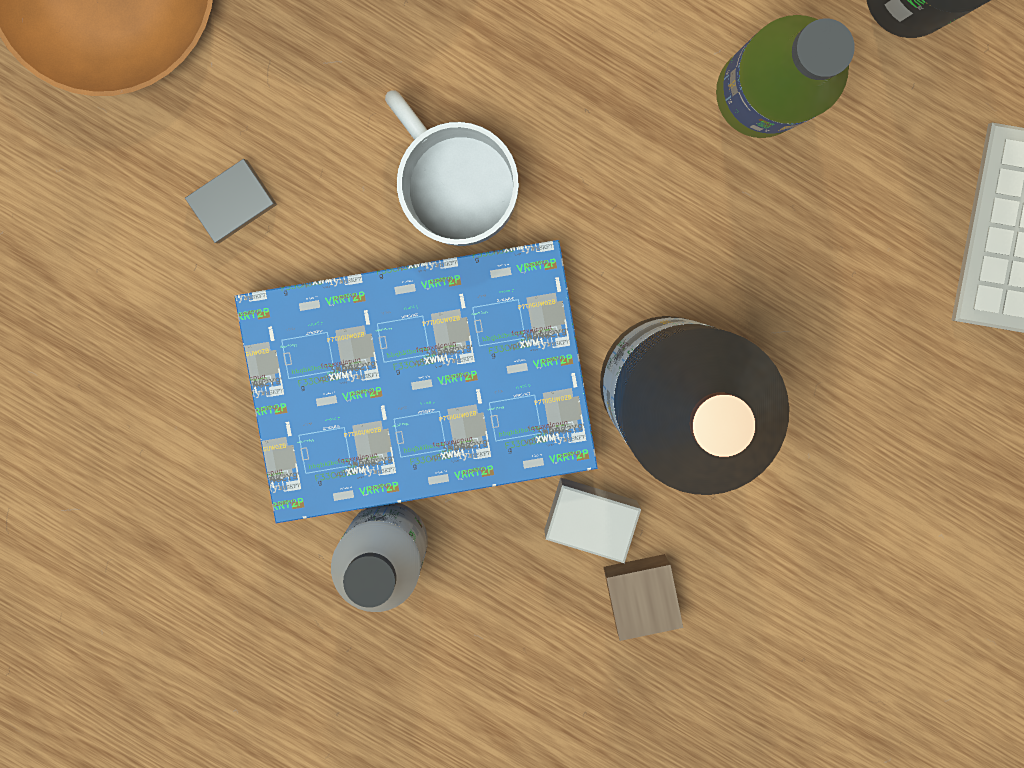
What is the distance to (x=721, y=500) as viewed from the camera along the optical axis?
1.156 meters

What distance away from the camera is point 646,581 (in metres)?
1.118

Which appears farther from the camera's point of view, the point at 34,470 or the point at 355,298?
the point at 34,470

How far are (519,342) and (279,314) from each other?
0.150m

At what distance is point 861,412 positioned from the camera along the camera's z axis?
1152 mm

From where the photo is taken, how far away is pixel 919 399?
115.2 centimetres

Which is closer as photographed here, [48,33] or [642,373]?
[642,373]

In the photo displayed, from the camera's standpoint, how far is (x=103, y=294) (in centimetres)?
114.7

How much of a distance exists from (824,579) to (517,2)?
1.412ft

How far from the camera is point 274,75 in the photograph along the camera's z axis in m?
1.137

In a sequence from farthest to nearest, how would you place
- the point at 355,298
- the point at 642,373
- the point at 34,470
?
1. the point at 34,470
2. the point at 355,298
3. the point at 642,373

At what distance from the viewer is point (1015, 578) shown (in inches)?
45.66

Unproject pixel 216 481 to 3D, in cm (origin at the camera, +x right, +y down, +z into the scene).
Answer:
(-19.6, 6.5, 115.5)

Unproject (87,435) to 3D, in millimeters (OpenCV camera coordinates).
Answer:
(-280, 34, 1153)

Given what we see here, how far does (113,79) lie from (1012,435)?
2.067 ft

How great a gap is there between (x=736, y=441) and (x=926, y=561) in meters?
0.370

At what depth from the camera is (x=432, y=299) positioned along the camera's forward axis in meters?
1.085
